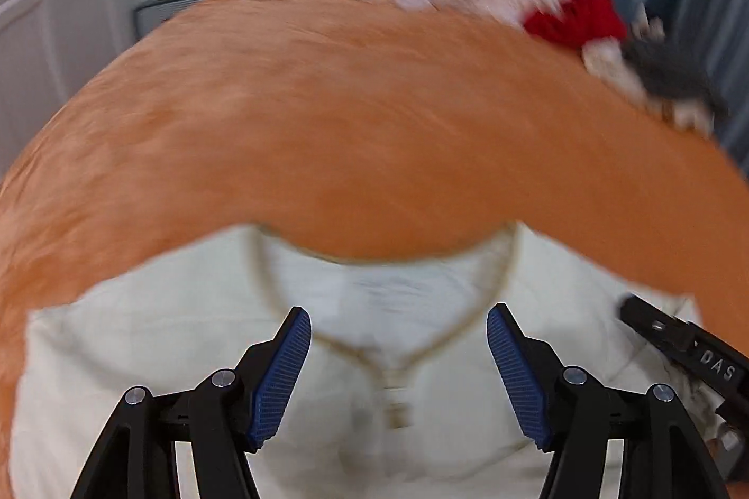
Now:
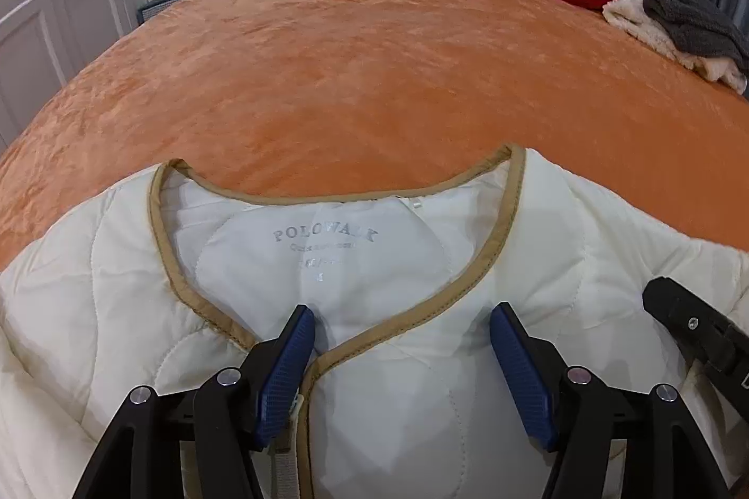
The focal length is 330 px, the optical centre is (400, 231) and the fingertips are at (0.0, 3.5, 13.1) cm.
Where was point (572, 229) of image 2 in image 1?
[553, 277]
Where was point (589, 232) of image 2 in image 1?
[565, 280]
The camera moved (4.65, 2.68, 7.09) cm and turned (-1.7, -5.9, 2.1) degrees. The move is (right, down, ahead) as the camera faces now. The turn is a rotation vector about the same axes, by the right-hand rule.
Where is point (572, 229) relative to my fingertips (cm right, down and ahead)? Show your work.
Match in image 1: (553, 277)
Lens distortion: too large to triangulate
Depth ≈ 13.4 cm
Right of the camera ≈ 7.7 cm
Down from the camera ≈ -0.1 cm
Offset = (right, down, depth) − fingertips = (7.7, -0.1, 13.4) − (0.0, 3.5, 13.1) = (7.7, -3.6, 0.3) cm
Is that point where the fingertips would close? no
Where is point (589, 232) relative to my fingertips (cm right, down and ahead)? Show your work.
Match in image 1: (565, 280)
Lens distortion: too large to triangulate
Depth ≈ 13.6 cm
Right of the camera ≈ 8.8 cm
Down from the camera ≈ 0.1 cm
Offset = (right, down, depth) − fingertips = (8.8, 0.1, 13.6) − (0.0, 3.5, 13.1) = (8.8, -3.4, 0.5) cm
Is that point where the fingertips would close? no
